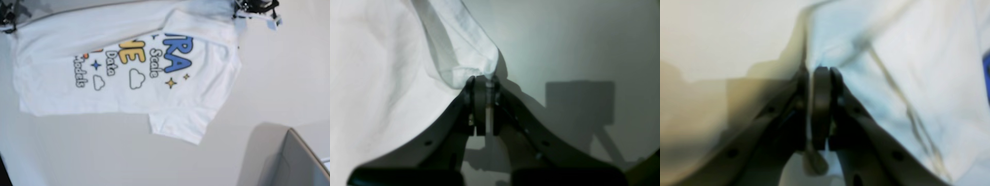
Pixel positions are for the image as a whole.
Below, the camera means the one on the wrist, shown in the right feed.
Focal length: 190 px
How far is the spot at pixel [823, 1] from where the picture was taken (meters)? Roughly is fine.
Around 0.11 meters.
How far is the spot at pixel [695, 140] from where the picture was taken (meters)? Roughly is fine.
Around 0.12 meters.
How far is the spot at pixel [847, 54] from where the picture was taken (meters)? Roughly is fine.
Around 0.12 meters.
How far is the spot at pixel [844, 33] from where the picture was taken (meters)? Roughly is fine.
Around 0.12 meters.
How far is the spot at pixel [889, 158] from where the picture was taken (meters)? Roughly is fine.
Around 0.06 meters.
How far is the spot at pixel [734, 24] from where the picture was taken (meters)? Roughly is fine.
Around 0.10 meters.
